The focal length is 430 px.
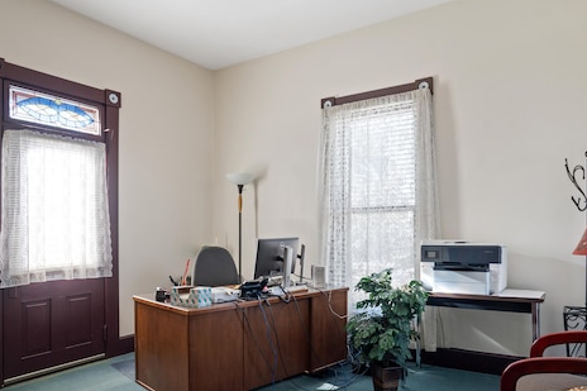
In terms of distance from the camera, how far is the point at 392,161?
3919mm

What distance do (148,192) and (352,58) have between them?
8.26ft

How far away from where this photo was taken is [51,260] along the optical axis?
3.75 metres

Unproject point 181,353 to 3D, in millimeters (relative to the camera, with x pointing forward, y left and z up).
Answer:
(2603, 680, -970)

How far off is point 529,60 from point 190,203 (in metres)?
3.71

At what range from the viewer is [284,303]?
3.14 m

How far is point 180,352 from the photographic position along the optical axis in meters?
2.62

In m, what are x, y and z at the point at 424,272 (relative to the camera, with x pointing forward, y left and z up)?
(3.36, -1.07, -0.63)

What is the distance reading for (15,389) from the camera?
333 cm

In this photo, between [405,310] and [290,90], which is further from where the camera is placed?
[290,90]

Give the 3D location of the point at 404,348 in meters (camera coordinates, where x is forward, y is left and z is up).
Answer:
(2.91, -0.79, -1.08)

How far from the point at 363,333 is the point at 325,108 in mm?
2349

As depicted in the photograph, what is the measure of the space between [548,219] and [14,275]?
166 inches

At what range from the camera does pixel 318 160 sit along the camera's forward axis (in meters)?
4.37

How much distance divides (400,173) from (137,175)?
265 cm

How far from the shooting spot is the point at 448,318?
354cm

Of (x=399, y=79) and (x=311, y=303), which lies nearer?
(x=311, y=303)

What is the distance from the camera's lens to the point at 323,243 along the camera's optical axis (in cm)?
423

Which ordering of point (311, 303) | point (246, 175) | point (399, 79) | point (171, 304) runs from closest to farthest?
point (171, 304)
point (311, 303)
point (399, 79)
point (246, 175)

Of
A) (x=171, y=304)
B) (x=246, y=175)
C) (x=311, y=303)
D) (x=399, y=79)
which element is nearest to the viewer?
(x=171, y=304)

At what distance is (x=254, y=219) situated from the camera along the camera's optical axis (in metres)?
4.94

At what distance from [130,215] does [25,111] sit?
1.27m

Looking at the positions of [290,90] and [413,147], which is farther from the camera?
[290,90]
